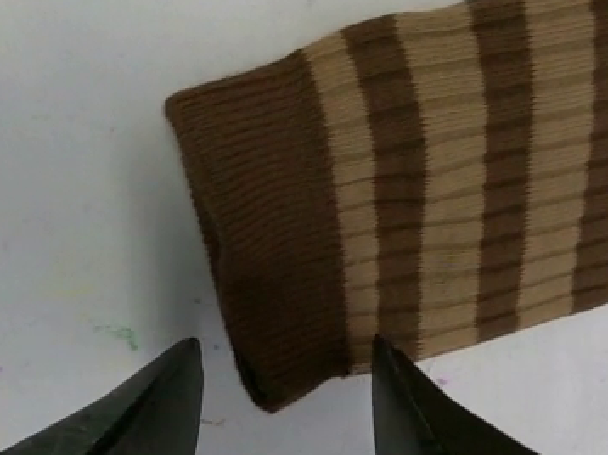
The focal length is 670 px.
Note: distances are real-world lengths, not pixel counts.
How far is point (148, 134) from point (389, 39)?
1.98 inches

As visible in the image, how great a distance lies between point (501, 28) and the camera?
5.31 inches

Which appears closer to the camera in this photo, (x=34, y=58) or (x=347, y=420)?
(x=34, y=58)

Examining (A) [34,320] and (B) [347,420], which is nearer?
(A) [34,320]

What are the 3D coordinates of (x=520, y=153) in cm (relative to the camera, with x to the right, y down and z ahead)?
(4.6, -1.6, 14.4)

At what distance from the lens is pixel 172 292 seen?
0.146 meters

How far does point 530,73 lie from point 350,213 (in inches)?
1.83

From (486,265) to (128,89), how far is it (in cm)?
8.6

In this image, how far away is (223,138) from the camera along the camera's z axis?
0.426ft

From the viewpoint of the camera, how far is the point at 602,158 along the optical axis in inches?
5.81

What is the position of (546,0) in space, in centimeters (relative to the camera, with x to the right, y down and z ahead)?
(4.8, -4.5, 13.5)

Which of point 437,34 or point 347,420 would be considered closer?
point 437,34

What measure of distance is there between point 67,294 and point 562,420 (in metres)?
0.138

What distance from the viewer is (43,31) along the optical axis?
12.2cm

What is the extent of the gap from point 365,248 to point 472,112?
3.6 cm

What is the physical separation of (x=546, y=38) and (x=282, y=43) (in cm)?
5.4

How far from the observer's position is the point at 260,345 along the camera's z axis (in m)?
0.147

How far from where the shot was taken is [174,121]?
12.8cm

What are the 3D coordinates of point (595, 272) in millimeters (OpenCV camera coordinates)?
(70, 11, 160)

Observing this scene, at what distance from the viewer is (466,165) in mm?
142

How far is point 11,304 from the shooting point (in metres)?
0.140
